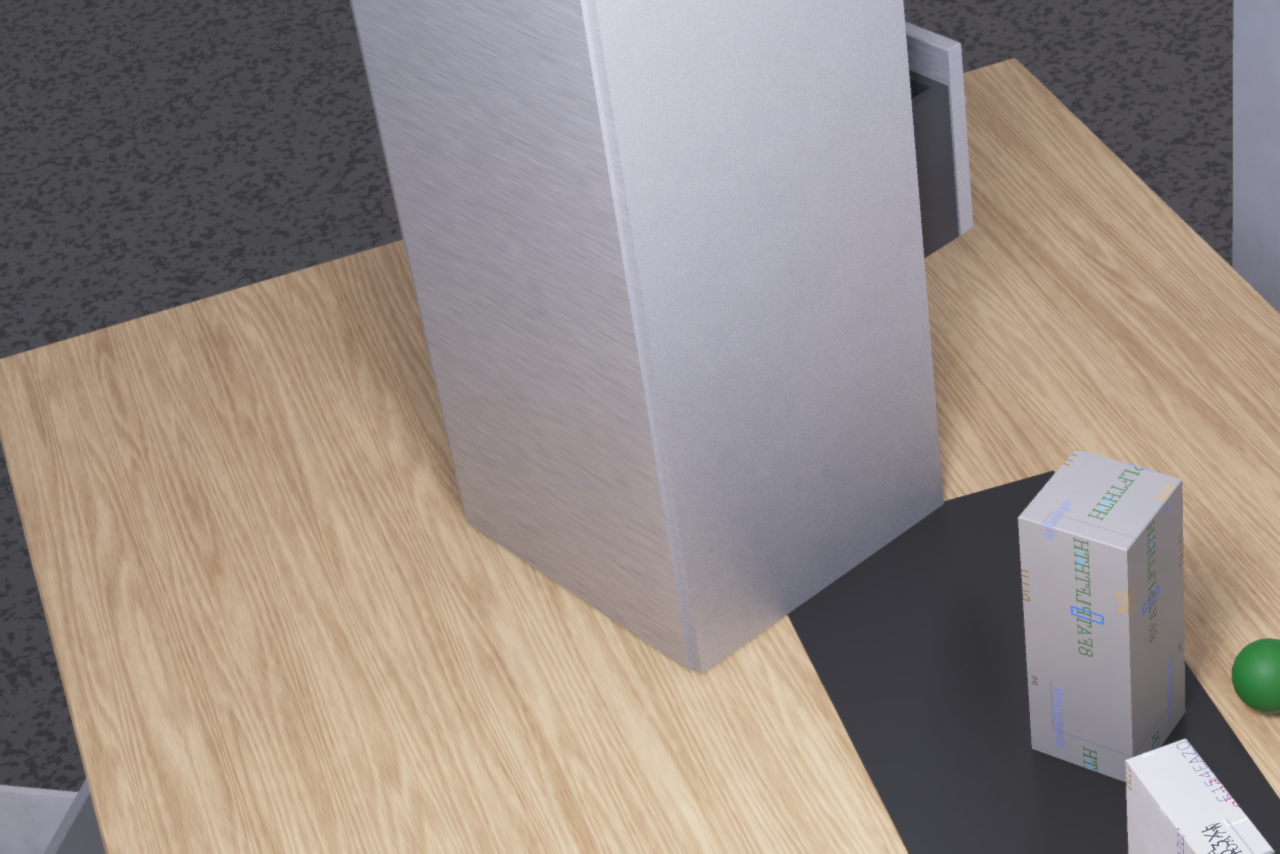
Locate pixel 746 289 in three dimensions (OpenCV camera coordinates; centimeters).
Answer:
(6.5, -8.4, 161.7)

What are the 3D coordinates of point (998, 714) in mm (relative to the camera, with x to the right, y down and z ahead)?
(227, 182, 1670)

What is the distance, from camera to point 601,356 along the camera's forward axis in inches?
63.91

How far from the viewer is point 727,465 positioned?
167.0 cm

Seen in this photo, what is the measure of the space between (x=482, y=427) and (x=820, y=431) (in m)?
0.240

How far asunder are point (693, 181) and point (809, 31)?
115 mm

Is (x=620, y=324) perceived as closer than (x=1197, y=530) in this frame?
Yes

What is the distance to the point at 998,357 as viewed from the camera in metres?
1.978

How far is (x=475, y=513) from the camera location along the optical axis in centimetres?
187.9

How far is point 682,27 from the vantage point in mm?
1493

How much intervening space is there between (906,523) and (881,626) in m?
0.101

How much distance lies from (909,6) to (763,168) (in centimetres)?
250.3

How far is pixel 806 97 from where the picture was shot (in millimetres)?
1585

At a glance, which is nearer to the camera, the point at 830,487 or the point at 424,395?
the point at 830,487

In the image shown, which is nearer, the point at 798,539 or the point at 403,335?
the point at 798,539

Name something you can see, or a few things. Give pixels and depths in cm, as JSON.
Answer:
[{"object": "ball", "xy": [1258, 675], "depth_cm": 161.6}]

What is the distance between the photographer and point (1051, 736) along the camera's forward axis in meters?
1.623

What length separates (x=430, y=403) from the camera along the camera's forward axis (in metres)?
2.027
